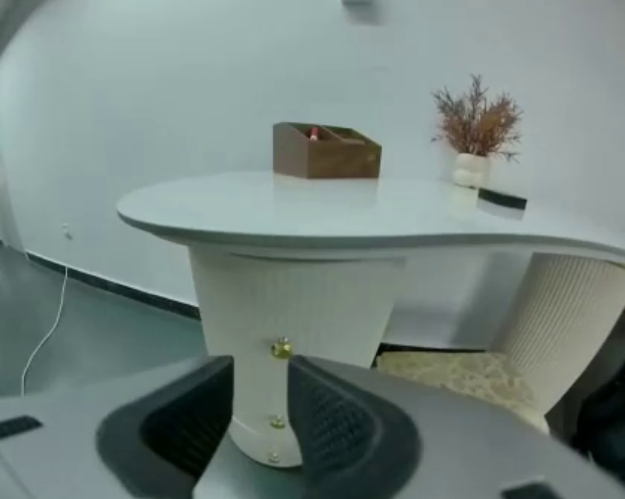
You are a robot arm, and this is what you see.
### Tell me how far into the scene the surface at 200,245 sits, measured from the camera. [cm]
14.8 centimetres

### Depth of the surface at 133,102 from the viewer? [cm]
64.7 centimetres

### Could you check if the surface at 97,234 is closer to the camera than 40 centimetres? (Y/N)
N

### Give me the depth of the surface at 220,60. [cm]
59.5 centimetres

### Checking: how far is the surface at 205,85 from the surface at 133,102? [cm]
36.9 centimetres

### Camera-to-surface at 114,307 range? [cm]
92.9 centimetres

